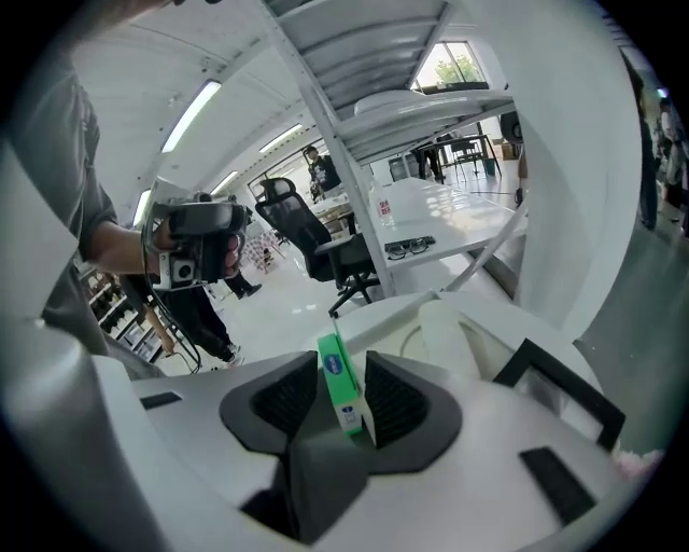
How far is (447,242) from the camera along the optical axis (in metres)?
0.487

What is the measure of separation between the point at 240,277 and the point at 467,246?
118.79 inches

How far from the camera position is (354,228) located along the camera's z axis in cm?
130.4

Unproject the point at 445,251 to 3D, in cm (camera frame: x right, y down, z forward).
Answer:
(31.7, -7.0, 45.9)

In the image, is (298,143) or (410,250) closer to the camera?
(410,250)

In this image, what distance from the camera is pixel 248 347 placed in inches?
55.43

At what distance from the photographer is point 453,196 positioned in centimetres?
77.9

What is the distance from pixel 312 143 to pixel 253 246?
3.177 meters

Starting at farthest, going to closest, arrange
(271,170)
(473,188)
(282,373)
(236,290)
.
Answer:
(271,170) → (236,290) → (473,188) → (282,373)

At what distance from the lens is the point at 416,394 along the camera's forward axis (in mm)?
57

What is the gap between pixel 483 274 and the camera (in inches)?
31.87

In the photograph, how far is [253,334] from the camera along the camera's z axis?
1555 millimetres

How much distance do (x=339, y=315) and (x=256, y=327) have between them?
3.440 ft

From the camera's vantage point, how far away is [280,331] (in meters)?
1.434

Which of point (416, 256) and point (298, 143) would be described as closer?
point (416, 256)

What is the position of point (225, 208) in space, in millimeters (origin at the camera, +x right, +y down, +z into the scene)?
(-109, -60, 124)

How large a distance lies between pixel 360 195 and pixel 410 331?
0.321 meters
